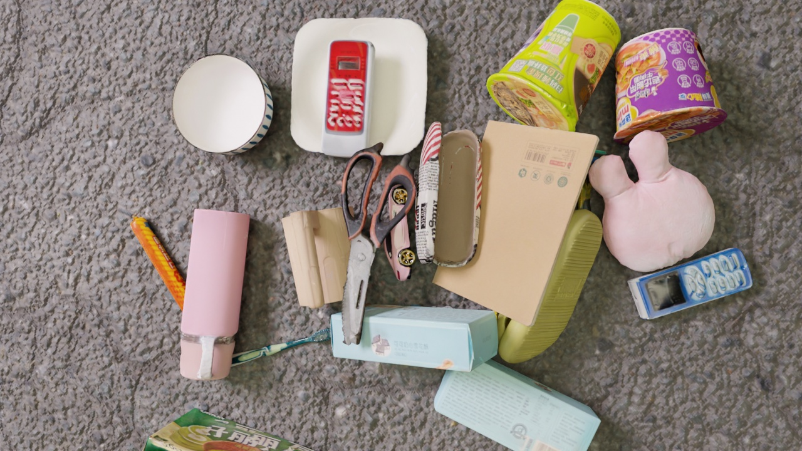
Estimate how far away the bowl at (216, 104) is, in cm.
69.3
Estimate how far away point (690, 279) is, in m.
0.638
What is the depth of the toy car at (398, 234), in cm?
67.5
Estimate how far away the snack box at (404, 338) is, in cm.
63.1
